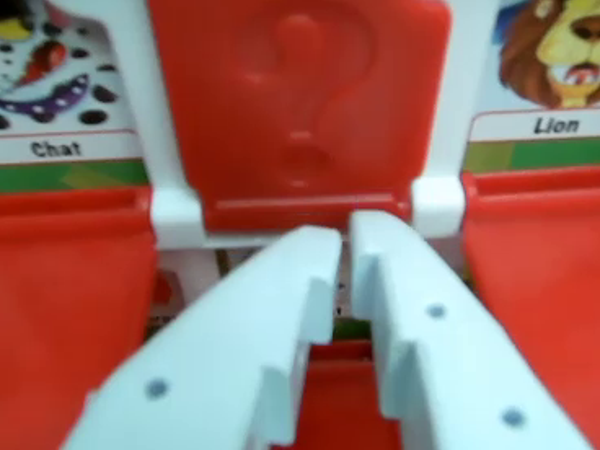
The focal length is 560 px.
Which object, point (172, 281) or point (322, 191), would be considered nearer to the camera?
point (322, 191)

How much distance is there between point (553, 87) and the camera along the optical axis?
0.07 m

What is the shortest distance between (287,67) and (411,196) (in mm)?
23

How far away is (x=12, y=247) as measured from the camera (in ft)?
0.22

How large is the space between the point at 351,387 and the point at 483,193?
41 millimetres

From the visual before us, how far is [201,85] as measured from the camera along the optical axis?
0.178ft

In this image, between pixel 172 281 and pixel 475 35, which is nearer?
pixel 475 35

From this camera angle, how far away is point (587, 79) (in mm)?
64

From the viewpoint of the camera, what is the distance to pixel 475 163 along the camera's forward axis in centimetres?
7.3

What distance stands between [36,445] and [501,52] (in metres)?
0.06

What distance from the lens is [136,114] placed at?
0.198ft

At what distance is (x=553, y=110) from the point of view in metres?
0.07

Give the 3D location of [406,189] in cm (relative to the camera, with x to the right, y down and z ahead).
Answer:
(1.2, -0.4, 6.6)

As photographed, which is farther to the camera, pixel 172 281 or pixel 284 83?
pixel 172 281

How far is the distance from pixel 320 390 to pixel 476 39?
6.1 centimetres

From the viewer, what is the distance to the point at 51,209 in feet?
0.23

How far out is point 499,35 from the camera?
60 millimetres

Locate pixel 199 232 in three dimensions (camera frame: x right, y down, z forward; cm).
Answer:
(-1.2, 0.1, 6.8)

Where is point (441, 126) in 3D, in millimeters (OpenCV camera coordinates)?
(16, -11, 63)
